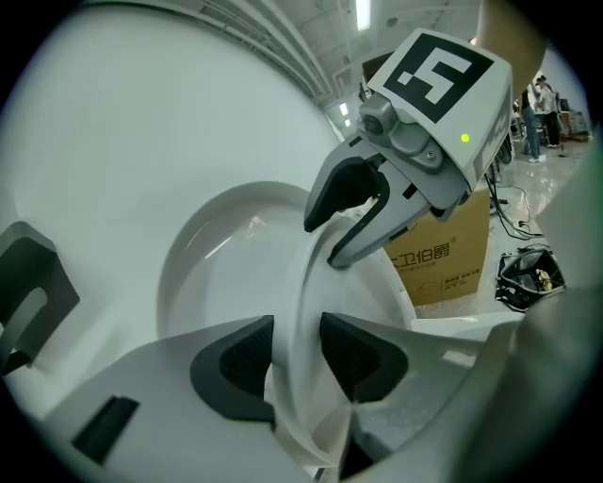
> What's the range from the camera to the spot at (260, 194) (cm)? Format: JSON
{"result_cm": 17.6}
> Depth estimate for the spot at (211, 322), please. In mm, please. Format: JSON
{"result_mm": 104}
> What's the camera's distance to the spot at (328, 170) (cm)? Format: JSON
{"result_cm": 13.7}
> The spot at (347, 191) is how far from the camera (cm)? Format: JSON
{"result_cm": 14.6}
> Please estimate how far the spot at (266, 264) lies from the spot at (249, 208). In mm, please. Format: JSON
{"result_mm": 73}
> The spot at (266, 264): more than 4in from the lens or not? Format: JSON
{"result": true}
